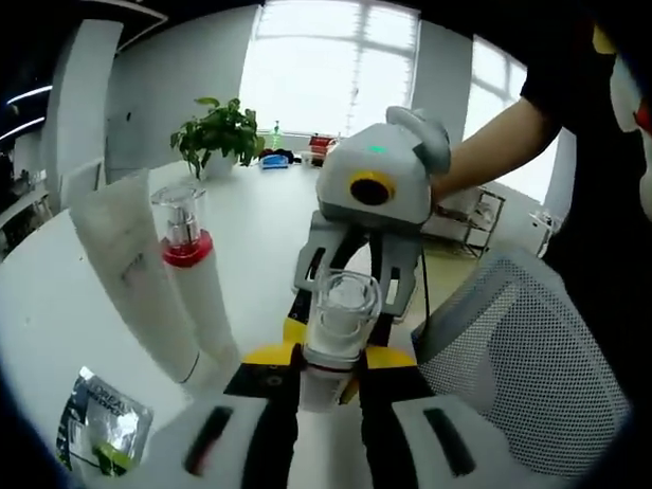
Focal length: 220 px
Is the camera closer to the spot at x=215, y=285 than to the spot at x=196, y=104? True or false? True.
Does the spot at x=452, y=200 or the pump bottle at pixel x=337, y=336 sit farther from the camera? spot at x=452, y=200
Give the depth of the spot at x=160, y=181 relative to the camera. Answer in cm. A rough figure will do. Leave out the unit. 73
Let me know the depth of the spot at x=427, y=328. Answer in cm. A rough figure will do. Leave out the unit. 25
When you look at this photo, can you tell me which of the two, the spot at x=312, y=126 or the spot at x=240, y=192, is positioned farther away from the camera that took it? spot at x=312, y=126
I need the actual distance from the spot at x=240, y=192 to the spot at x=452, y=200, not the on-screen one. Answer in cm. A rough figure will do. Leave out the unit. 217
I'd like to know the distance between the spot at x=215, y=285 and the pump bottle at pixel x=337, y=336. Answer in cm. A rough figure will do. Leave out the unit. 12
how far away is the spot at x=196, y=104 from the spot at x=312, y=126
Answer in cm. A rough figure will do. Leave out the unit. 140
